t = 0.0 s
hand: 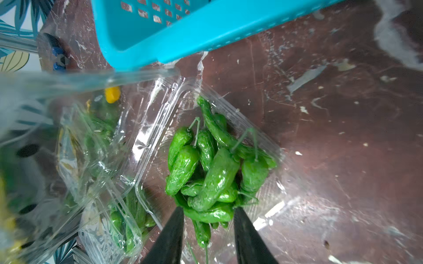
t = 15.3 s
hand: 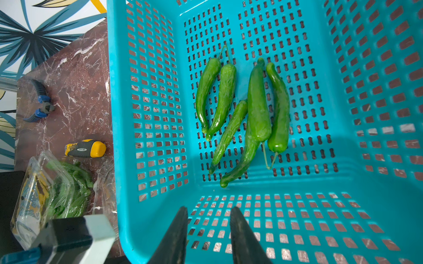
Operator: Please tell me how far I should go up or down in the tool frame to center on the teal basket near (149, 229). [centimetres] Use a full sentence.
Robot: The tool-frame vertical offset from the gripper line to the teal basket near (149, 229) comes out to 6.9 cm down.
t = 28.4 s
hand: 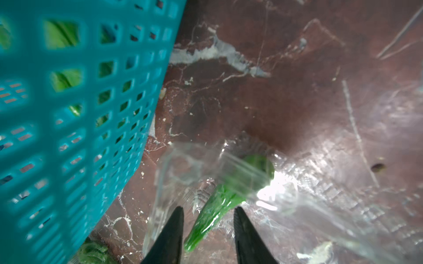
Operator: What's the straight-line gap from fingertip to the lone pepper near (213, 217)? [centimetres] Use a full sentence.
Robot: From the end effector fingertips to the lone pepper near (213, 217) it is 2.6 cm.
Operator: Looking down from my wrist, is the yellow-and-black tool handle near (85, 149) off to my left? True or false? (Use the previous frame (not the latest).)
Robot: True.
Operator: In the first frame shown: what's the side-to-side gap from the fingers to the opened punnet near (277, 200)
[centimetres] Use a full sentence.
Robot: The lateral offset of the opened punnet near (277, 200) from the gripper fingertips is 7.6 cm right.
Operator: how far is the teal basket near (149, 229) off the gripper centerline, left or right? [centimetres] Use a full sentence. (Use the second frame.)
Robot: Laterally, the teal basket near (149, 229) lies away from the gripper tips by 6.3 cm left.
